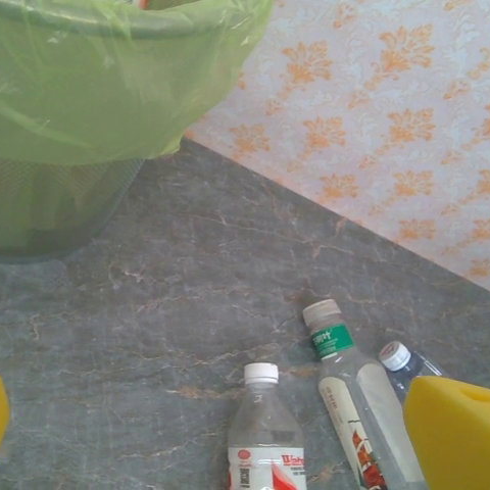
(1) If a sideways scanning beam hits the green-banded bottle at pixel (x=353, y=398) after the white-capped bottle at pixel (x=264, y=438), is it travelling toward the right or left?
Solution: right
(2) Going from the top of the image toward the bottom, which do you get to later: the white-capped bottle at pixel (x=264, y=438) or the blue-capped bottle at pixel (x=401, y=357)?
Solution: the white-capped bottle
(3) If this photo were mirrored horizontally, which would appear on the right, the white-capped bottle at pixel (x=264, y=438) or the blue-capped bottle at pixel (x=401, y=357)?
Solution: the white-capped bottle
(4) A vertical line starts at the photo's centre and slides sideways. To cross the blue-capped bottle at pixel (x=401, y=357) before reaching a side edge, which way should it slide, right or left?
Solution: right
